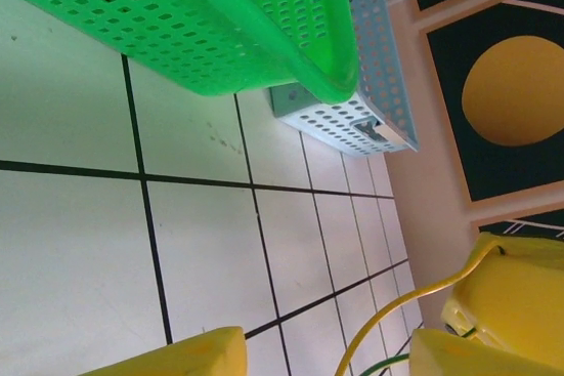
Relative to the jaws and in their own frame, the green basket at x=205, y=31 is 55mm to the left, 60mm up and 130mm forward.
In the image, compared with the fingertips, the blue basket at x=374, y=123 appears higher.
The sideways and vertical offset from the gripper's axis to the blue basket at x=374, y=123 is 46mm to the right and 30mm down.
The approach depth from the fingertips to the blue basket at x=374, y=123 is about 296mm.
